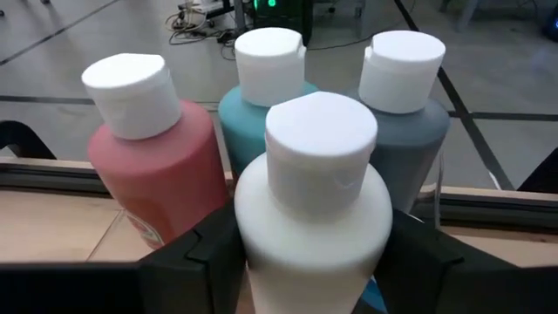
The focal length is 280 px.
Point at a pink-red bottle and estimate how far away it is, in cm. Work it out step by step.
Location: (153, 149)
Edges: (99, 174), (200, 107)
Apparent size = √((200 − 99)² + (174 − 107)²) = 121 px
True size ≈ 4.6 cm
Distance from the camera = focal length × true size / apparent size = 280 × 4.6 / 121 = 10.6 cm
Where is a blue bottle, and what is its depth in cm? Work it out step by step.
Location: (270, 49)
Edges: (222, 127), (301, 36)
Apparent size = √((301 − 222)² + (127 − 36)²) = 121 px
True size ≈ 4.9 cm
Distance from the camera = focal length × true size / apparent size = 280 × 4.9 / 121 = 11.3 cm
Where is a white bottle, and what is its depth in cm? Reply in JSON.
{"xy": [312, 204], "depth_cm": 7.2}
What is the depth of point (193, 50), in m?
2.61
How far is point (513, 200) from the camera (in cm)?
23.6
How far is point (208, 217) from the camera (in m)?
0.08
